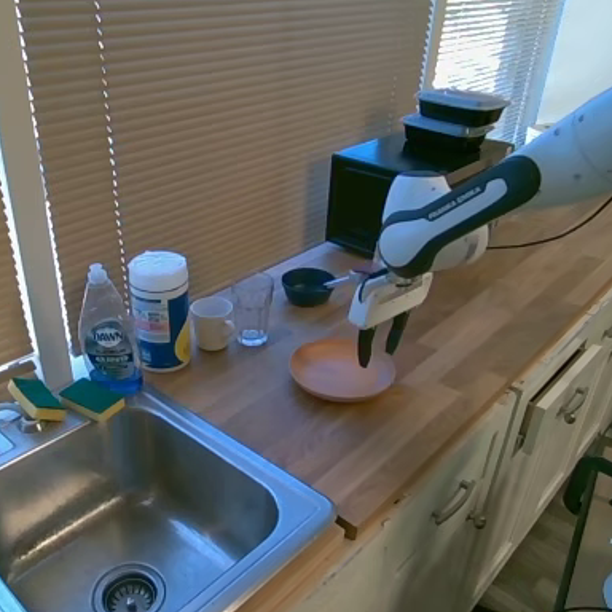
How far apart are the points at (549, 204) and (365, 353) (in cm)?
41.8
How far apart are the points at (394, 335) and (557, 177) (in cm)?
47.3
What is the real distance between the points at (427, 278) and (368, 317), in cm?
16.6
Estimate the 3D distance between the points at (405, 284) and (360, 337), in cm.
11.9
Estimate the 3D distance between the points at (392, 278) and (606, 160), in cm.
38.6
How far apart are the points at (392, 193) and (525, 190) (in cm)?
26.5
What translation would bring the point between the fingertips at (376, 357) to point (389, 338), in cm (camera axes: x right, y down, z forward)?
2.8, -3.5, 1.5
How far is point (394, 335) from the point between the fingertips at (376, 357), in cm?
5.4
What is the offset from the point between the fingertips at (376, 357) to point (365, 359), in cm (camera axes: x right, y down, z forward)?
-3.1, 0.1, -4.4
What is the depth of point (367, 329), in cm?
110.5
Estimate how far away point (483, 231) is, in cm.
95.8
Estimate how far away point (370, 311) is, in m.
1.063
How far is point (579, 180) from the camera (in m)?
0.760
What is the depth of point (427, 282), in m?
1.158
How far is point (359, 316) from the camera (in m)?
1.064
